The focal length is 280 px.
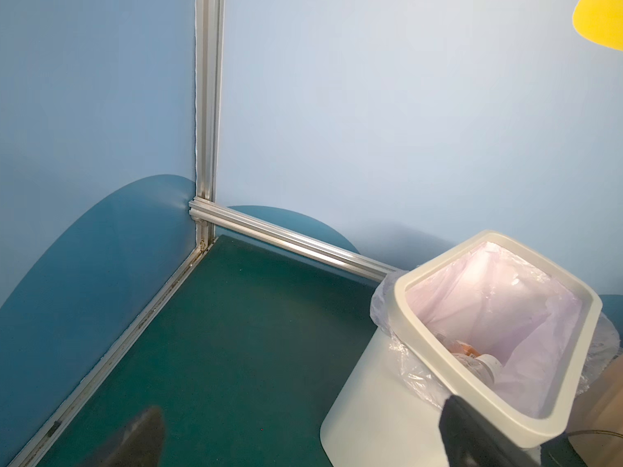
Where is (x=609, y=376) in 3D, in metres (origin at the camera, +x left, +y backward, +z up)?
(-0.465, -0.443, -0.209)

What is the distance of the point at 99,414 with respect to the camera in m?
0.323

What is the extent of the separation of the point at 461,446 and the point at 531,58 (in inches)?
19.34

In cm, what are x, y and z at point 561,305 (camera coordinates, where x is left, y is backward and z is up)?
(-27.2, -31.2, -7.5)

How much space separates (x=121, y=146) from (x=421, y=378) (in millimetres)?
413

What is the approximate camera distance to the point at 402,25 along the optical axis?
406mm

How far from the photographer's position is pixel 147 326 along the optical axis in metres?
0.425

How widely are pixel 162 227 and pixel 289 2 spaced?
15.33 inches

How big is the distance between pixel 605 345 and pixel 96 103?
22.52 inches

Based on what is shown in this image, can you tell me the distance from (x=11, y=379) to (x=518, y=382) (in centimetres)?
50.4

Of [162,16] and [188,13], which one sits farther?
[188,13]

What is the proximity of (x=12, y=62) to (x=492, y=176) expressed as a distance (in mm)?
603

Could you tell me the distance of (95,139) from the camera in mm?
308

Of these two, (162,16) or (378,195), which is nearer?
(162,16)

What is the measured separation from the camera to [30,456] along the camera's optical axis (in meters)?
0.297

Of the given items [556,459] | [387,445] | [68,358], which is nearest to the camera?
[387,445]

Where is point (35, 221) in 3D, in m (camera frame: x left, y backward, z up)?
(0.276, -0.262, 0.012)

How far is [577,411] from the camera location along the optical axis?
469 mm

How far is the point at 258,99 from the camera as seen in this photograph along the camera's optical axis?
49.0 centimetres

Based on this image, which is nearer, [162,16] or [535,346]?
[535,346]

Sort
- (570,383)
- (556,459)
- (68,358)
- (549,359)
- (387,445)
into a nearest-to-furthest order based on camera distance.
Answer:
(570,383) < (549,359) < (387,445) < (68,358) < (556,459)

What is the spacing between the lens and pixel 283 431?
0.371 meters

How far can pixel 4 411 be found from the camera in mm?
269
